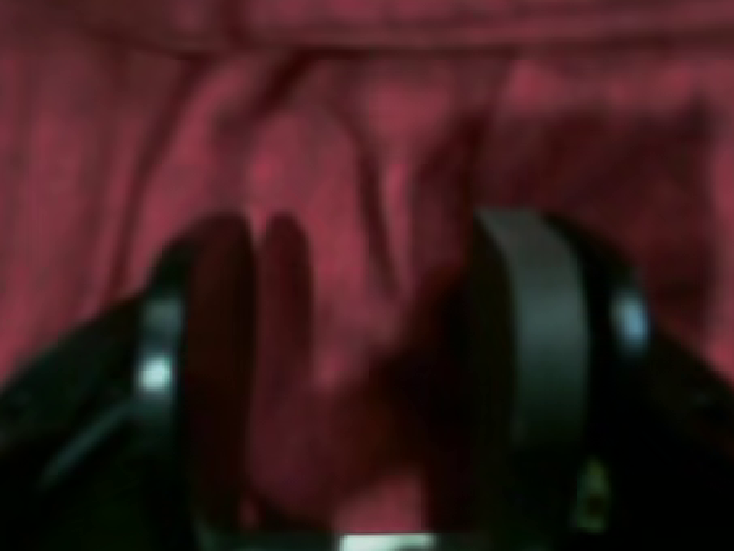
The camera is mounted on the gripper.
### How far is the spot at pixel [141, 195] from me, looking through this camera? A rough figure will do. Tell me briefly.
Somewhere near 14 cm.

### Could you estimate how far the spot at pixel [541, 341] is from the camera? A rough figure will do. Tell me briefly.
8 cm, roughly.

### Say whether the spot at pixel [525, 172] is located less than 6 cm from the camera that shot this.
Nope.

